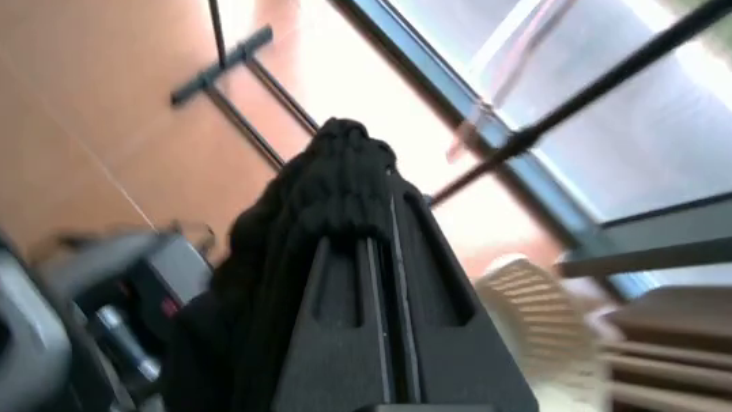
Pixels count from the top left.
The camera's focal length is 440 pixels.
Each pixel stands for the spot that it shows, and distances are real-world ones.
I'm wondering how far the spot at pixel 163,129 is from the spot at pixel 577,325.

My estimate is 1.31m.

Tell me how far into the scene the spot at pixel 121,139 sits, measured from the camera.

Approximately 1.27m.

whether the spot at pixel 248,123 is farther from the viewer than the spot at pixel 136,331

Yes.

